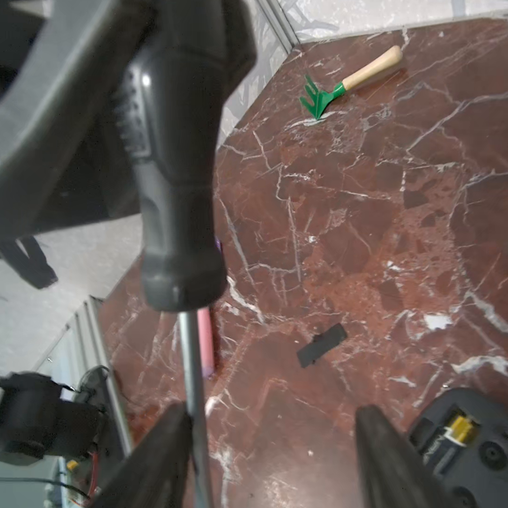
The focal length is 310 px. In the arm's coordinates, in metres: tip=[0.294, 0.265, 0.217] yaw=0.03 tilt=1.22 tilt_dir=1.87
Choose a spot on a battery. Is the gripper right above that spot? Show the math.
Battery: pixel (445, 443)
Spot straight below the gripper: (436, 469)
Error right in the image ≈ 0.019 m
Error up in the image ≈ 0.009 m
Image right, in the arm's axes = (cos(yaw), sin(yaw)) = (cos(0.03), sin(0.03)) = (1.000, 0.030)
Image up, in the arm's axes = (-sin(yaw), cos(yaw)) = (-0.030, 1.000)
Move = error right · image right + error up · image up = 0.019 · (1.000, 0.030) + 0.009 · (-0.030, 1.000) = (0.019, 0.010) m
New position = tip + move = (0.294, 0.265) + (0.019, 0.010) = (0.313, 0.275) m
Length of the move = √(0.019² + 0.010²) = 0.021 m
Lined up (within 0.02 m)? 0.021 ≥ 0.02, so no
